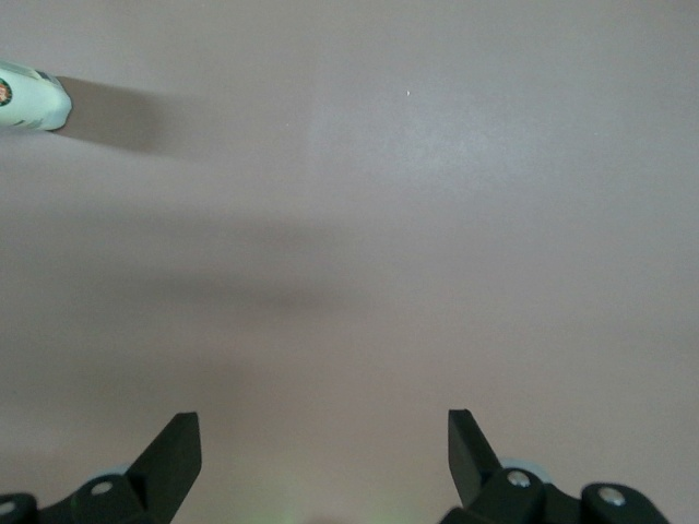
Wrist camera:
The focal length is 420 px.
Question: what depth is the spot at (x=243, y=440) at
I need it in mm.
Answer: 648 millimeters

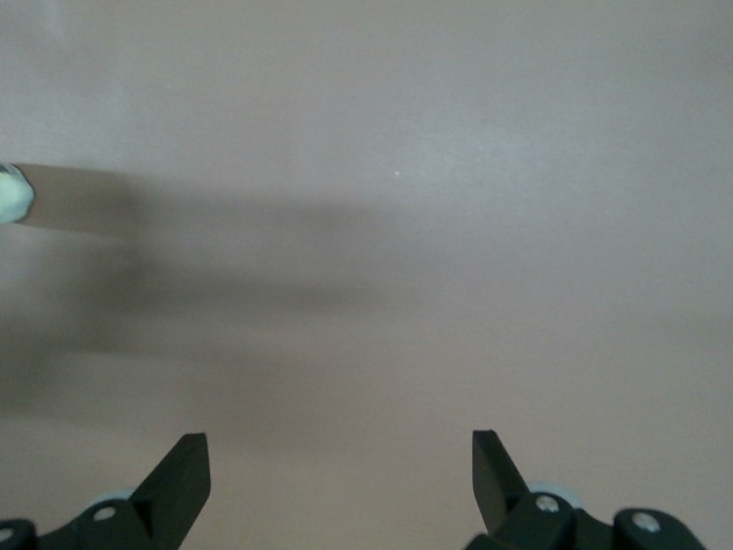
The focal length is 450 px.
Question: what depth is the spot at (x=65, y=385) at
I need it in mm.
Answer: 592 millimeters

